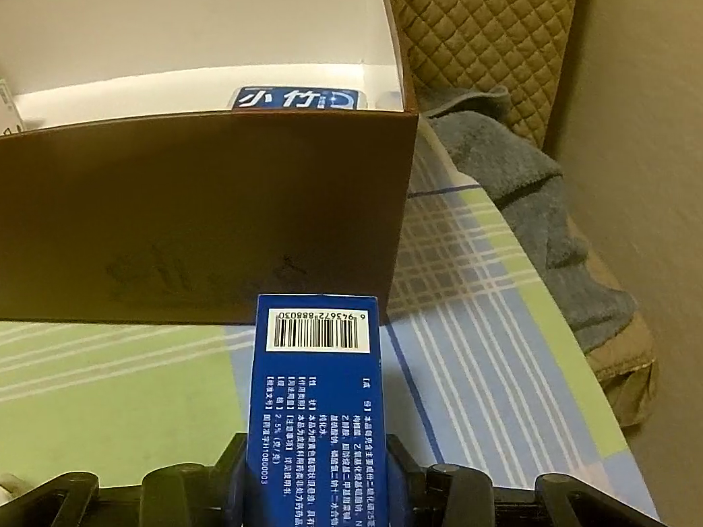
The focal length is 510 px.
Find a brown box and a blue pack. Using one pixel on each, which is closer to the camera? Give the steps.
Brown box: at (149, 201), depth: about 17.0 cm
Blue pack: at (315, 450), depth: about 12.1 cm
Depths: 12.1 < 17.0
Answer: blue pack
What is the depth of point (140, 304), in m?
0.227
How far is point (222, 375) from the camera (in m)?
0.227
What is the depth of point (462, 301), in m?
0.245
